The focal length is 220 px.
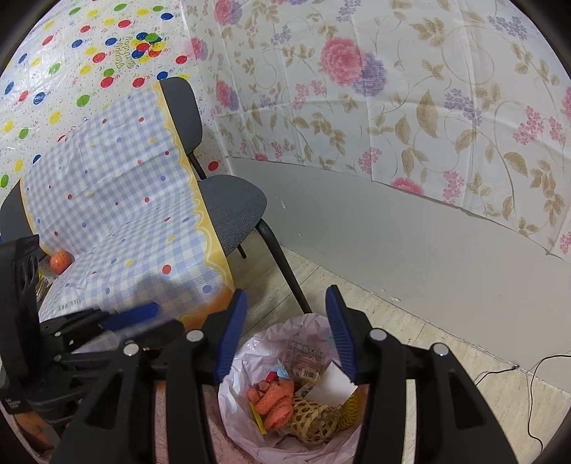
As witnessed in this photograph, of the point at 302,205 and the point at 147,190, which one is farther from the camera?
the point at 302,205

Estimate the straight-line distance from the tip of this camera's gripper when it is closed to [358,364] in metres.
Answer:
0.069

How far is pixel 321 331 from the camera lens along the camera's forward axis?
0.357 m

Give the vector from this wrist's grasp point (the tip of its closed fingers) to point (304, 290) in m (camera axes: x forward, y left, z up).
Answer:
(0.656, -0.072, -0.141)

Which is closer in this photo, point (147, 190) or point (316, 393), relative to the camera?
point (316, 393)

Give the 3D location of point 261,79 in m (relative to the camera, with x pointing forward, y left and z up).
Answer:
(0.492, 0.065, 0.453)

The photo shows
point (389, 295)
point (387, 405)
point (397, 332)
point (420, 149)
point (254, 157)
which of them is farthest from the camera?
point (254, 157)

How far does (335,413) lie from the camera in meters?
0.308

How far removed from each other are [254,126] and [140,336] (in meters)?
0.685

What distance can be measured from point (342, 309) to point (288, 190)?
0.657 m

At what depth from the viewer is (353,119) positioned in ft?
1.301

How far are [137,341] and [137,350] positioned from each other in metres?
0.078

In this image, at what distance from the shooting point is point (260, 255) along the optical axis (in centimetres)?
98.5

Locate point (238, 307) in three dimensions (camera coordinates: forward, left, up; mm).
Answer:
(103, 23, -33)

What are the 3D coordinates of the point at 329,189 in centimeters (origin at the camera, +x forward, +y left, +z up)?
(58.3, -12.1, 14.0)

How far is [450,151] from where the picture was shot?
0.282 meters

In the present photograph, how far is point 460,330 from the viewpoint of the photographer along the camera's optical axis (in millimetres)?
451

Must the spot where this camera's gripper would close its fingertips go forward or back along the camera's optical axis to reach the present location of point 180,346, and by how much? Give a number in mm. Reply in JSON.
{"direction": "back", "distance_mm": 62}

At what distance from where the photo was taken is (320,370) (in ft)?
1.245

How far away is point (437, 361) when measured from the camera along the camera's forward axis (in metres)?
0.056

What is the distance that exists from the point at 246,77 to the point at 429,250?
2.265 feet

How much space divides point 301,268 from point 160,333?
2.475 ft

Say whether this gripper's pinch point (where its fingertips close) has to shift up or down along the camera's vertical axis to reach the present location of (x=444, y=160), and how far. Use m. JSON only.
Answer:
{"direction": "up", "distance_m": 0.182}

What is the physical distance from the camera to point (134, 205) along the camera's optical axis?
523 millimetres

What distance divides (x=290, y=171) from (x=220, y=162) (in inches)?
15.90

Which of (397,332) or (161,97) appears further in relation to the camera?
(397,332)

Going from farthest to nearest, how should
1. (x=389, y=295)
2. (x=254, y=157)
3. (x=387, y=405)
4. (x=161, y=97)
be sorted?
1. (x=254, y=157)
2. (x=389, y=295)
3. (x=161, y=97)
4. (x=387, y=405)
